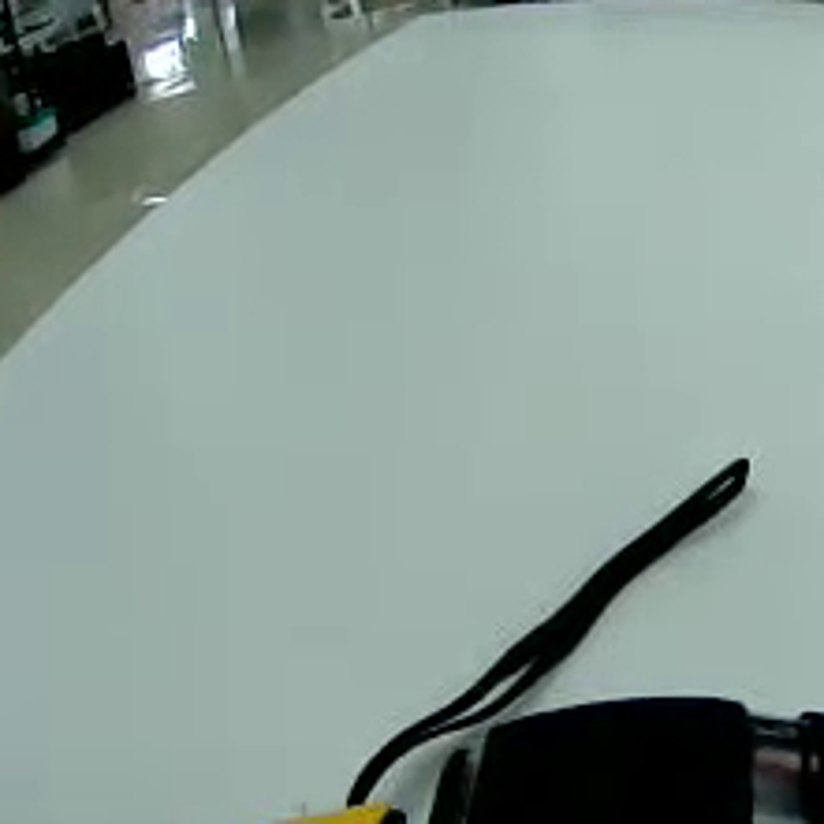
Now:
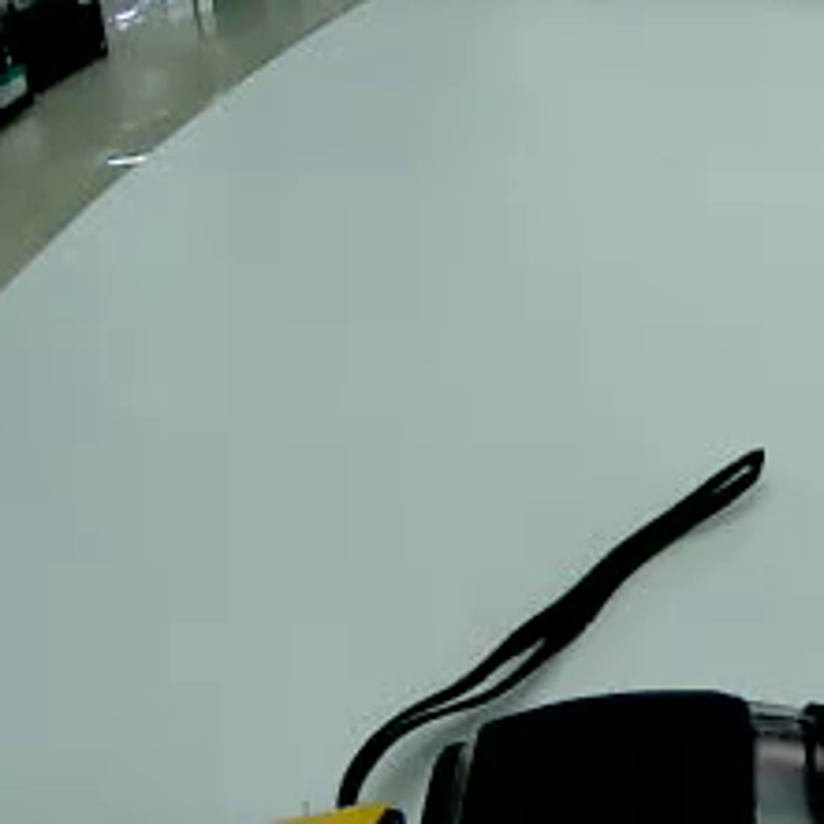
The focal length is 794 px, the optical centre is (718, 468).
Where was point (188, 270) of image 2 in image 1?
[209, 304]
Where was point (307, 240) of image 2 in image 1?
[324, 273]
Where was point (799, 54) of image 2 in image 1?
[814, 72]
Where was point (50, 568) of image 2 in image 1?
[71, 593]
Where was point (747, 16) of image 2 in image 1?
[763, 37]
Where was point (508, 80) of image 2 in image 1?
[524, 109]
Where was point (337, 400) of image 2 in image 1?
[349, 428]
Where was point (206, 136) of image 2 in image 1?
[229, 173]
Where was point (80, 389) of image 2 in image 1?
[103, 421]
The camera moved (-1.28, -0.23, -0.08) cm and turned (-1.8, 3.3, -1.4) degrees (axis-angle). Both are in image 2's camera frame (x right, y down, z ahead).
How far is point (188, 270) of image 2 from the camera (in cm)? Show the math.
Match in image 1: (209, 304)
Lens distortion: too large to triangulate
Depth ≈ 31.9 cm
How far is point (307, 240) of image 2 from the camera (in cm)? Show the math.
Match in image 1: (324, 273)
Lens distortion: too large to triangulate
Depth ≈ 33.7 cm
